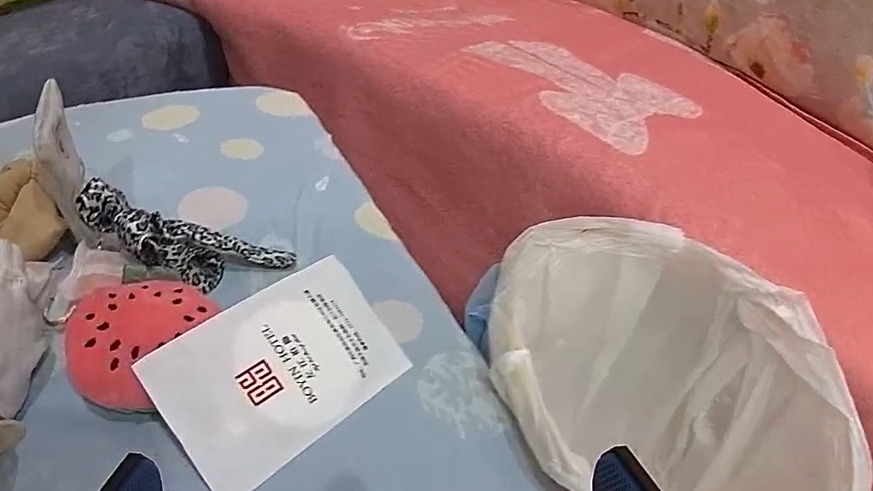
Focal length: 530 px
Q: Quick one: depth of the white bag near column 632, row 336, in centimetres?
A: Close to 37.6 cm.
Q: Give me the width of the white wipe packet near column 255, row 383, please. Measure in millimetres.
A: My estimate is 66 mm.
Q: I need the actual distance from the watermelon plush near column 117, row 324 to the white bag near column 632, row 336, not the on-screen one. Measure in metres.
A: My estimate is 0.349 m.
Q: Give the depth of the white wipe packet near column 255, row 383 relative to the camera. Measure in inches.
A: I'd say 8.3 in.
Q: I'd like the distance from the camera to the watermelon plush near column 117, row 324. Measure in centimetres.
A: I'd estimate 19.8 cm.
